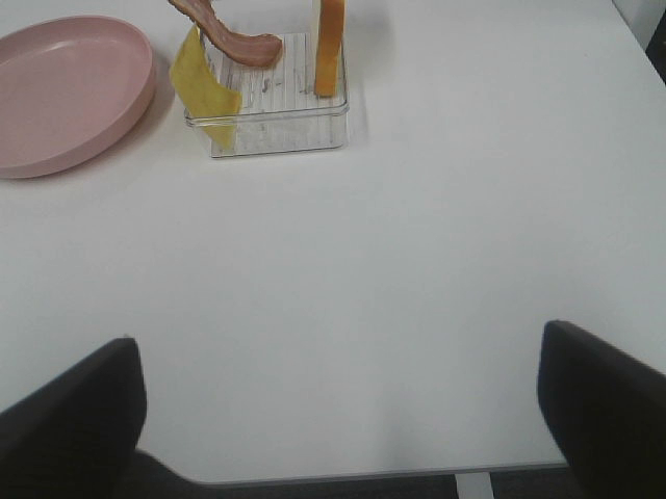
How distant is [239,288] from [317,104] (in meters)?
0.198

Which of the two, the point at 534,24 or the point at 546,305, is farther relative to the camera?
the point at 534,24

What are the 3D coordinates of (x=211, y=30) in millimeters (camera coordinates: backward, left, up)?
(-484, 112, 185)

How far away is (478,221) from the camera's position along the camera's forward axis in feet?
1.280

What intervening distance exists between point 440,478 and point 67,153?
372mm

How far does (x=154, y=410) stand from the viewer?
32.7cm

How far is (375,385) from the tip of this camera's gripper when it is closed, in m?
0.217

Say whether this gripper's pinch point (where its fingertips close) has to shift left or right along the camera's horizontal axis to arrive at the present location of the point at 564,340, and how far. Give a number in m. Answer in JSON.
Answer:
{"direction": "right", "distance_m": 0.048}

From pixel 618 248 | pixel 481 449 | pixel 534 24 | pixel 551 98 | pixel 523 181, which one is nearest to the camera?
pixel 481 449

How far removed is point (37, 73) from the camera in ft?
1.744

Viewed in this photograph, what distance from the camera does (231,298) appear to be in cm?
36.7

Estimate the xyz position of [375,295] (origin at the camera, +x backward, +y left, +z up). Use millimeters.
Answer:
(-361, -30, -45)

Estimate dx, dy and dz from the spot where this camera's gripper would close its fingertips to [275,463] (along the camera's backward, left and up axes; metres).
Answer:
(-0.184, 0.033, -0.104)

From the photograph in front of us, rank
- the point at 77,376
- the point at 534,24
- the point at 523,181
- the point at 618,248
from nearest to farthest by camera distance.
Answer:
the point at 77,376 < the point at 618,248 < the point at 523,181 < the point at 534,24

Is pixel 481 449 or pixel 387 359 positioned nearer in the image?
pixel 481 449

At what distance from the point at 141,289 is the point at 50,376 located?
78 mm

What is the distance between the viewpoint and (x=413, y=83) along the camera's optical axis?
0.485 metres

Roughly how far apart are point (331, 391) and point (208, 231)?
0.159m

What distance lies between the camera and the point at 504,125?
1.462 feet

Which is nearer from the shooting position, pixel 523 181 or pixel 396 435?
pixel 396 435

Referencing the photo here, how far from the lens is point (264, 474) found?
30.1 centimetres

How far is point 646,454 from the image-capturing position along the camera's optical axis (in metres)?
0.084

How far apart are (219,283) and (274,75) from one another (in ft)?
0.769

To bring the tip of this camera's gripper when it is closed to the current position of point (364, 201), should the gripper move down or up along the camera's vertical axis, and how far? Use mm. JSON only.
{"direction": "up", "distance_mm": 55}

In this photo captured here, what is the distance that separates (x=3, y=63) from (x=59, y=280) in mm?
286

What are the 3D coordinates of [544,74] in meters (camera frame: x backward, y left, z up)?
(-0.479, -0.194, 0.143)

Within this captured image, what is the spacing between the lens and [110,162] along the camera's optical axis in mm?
454
